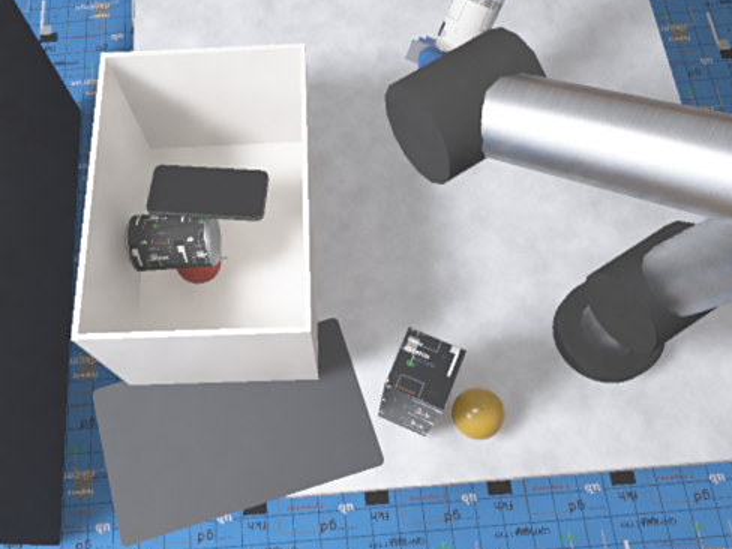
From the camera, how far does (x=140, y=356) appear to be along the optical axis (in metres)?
0.814

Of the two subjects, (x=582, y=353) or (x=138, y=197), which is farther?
(x=138, y=197)

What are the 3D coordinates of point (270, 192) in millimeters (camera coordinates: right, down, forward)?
(-145, -123, 1058)

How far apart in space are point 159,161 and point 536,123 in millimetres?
651

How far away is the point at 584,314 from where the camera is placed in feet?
3.138

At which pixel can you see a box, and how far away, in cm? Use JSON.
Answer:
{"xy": [420, 381], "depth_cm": 76.7}

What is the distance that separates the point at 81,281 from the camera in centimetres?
76.7

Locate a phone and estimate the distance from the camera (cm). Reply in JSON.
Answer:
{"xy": [207, 192], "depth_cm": 88.6}

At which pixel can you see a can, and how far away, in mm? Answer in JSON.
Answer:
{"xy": [171, 242], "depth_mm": 872}

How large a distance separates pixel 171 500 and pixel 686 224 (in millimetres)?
702

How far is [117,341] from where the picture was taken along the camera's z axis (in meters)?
0.755

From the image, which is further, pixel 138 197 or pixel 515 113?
pixel 138 197

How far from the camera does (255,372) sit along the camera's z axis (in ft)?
2.985

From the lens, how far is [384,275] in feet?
3.333

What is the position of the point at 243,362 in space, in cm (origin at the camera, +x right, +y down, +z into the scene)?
(-15.2, 10.8, 85.9)

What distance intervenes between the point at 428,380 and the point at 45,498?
1070 millimetres

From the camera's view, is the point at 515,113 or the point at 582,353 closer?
the point at 515,113

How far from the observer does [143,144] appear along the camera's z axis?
3.423 feet

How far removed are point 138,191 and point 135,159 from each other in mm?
45

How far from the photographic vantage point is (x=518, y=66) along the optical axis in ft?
2.139
